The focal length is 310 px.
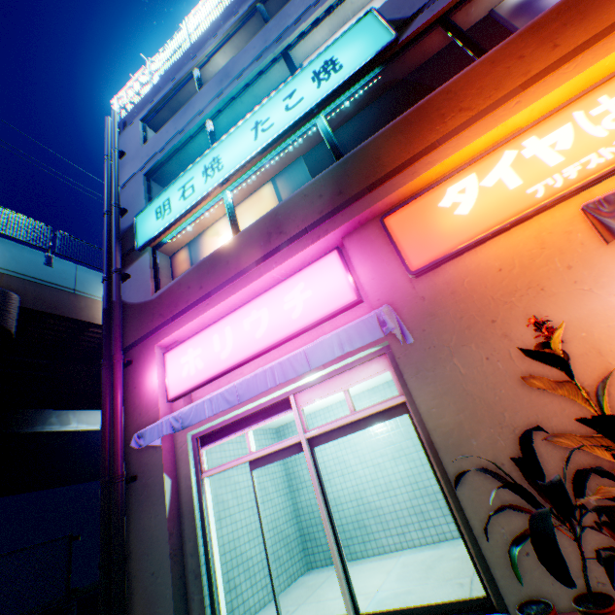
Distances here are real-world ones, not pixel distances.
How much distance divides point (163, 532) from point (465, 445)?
17.5 feet

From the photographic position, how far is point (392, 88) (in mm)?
6609

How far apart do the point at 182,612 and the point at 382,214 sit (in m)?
7.41

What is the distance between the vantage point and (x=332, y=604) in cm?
500

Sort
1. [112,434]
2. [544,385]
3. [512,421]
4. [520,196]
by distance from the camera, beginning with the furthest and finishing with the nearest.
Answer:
1. [112,434]
2. [520,196]
3. [512,421]
4. [544,385]

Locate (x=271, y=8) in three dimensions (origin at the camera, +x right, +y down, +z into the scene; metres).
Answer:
(-1.11, -9.26, 9.62)

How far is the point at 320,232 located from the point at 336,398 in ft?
13.9

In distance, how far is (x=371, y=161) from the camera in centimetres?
552

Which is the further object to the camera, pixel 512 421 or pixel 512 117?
pixel 512 117

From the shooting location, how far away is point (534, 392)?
12.2 feet

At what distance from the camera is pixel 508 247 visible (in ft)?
14.1

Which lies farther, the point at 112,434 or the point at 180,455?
the point at 112,434

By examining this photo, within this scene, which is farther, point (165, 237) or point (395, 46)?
point (165, 237)

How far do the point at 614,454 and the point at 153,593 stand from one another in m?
6.88

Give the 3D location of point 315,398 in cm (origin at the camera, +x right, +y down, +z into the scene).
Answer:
(13, 154, 526)

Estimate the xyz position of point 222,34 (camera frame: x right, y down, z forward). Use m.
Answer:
(-2.67, -8.63, 9.82)

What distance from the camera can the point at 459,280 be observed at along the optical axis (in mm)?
4499

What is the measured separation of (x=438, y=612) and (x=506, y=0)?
9819 millimetres

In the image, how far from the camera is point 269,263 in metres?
6.06

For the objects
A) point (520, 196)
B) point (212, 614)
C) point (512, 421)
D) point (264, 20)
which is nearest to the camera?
point (512, 421)

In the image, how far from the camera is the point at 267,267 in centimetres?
605

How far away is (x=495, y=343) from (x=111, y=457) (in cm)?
741

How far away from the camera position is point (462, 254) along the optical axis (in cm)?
451
